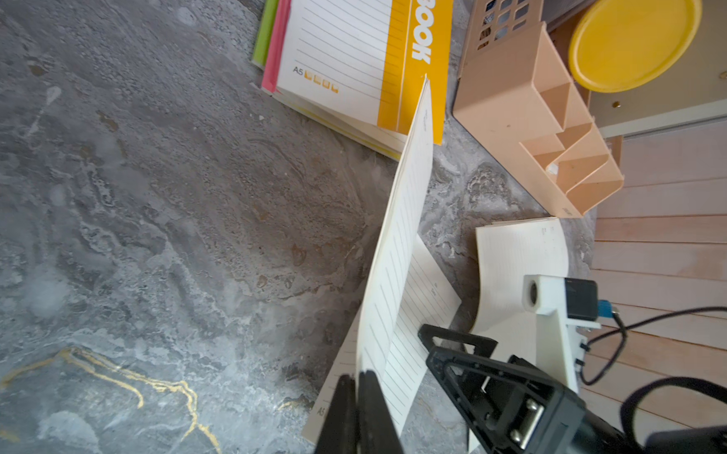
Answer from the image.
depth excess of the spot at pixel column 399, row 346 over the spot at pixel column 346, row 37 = 0.072 m.
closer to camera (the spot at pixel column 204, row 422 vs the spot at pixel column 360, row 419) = The spot at pixel column 360, row 419.
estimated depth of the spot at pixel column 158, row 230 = 0.168 m.
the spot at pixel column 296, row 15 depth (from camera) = 0.194 m.
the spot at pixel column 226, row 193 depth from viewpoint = 0.191 m.
